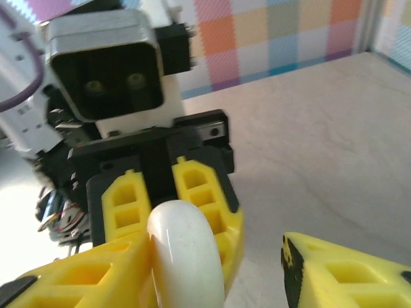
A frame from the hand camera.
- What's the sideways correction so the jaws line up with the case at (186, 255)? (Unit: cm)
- 1.0 centimetres to the left
